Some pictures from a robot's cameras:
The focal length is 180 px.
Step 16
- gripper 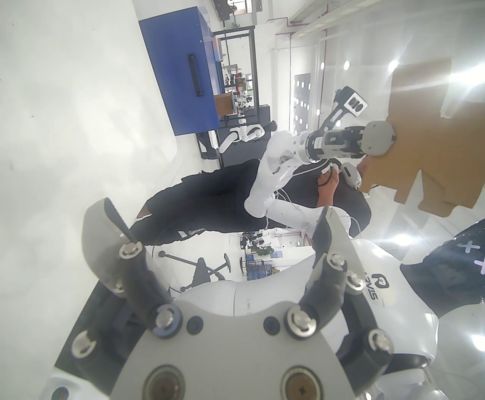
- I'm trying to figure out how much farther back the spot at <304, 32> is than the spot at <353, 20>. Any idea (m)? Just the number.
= 0.939
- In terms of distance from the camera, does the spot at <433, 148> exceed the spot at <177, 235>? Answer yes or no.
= no
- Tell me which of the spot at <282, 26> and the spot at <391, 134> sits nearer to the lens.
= spot at <391, 134>
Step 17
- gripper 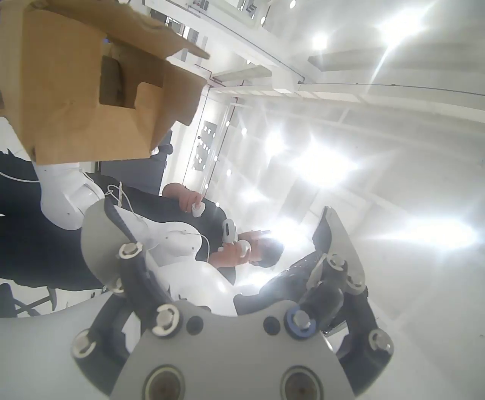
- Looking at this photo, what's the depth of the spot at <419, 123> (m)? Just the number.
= 3.379
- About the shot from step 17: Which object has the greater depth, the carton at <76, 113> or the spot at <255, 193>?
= spot at <255, 193>
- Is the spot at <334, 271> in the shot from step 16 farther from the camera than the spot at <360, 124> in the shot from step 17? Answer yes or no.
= no
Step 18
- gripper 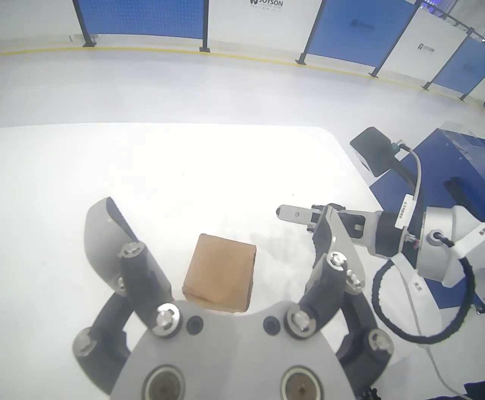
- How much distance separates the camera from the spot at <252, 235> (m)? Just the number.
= 0.353
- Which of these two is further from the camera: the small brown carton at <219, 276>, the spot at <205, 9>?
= spot at <205, 9>
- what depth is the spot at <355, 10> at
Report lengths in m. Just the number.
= 2.131
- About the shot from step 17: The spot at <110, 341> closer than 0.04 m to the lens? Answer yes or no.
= no
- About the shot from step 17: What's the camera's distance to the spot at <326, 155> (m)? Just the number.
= 5.263
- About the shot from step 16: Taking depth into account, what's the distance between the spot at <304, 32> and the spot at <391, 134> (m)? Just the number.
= 8.224
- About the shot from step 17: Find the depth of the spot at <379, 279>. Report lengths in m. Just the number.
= 3.352
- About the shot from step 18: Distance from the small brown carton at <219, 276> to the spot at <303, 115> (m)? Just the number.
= 2.179
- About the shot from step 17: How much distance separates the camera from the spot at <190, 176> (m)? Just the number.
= 7.775
